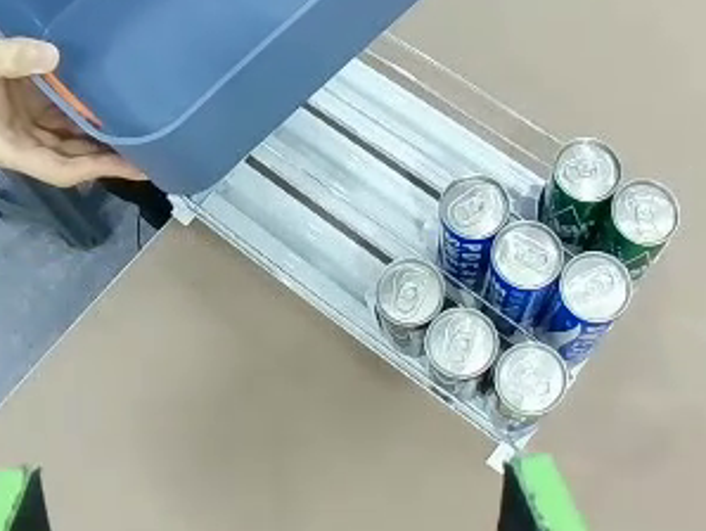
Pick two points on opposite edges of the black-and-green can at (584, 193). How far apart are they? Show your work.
Physical size ~ 4.7 cm
Endpoints: (547, 179), (607, 202)
Size in pixels = sqrt((607 - 547)**2 + (202 - 179)**2) = 64 px
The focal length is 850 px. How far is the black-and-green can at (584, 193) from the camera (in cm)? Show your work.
Distance = focal length * physical size / size in pixels = 850 * 4.7 / 64 = 62.4 cm
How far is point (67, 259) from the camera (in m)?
1.80
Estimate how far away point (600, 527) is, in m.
0.64
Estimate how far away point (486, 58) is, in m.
0.81
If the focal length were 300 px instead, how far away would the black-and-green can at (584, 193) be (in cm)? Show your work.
Distance = focal length * physical size / size in pixels = 300 * 4.7 / 64 = 22.0 cm
